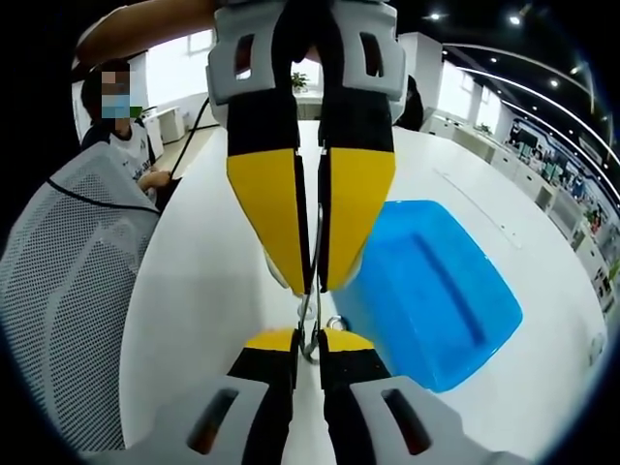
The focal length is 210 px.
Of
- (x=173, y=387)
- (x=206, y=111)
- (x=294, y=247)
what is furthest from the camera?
(x=206, y=111)

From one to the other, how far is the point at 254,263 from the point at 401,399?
0.176m

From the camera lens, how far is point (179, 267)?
18.2 cm

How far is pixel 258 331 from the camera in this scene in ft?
0.476

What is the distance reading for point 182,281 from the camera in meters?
0.171

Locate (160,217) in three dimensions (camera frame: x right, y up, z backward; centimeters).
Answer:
(-22.5, 2.8, -24.3)

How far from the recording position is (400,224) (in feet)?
0.698

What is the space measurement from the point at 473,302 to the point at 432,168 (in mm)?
402

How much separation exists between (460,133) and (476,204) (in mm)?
2866

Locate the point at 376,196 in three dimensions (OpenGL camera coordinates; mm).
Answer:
(19, 12, -59)

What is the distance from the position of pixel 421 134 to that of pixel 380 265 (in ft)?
3.144

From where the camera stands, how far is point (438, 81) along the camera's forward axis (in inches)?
112.16

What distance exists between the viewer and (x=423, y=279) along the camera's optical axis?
187 mm

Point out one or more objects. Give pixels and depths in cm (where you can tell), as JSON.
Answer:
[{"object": "thin metal tweezers", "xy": [317, 308]}, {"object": "seated person", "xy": [117, 108]}, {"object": "container", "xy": [436, 292], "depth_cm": 17.5}]

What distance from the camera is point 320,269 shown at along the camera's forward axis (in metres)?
0.069

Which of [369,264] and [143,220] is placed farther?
[143,220]

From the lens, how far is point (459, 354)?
12.3cm

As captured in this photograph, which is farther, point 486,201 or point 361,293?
point 486,201
